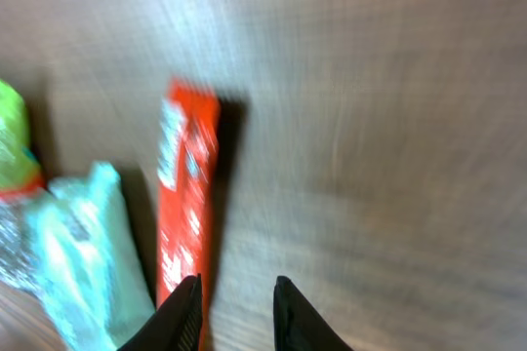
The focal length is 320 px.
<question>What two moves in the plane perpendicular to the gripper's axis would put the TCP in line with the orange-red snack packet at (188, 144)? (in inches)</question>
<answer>It's 0.7 inches to the left and 1.2 inches up.</answer>
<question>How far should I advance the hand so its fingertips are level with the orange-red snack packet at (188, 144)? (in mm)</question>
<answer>45 millimetres from the fingertips.</answer>
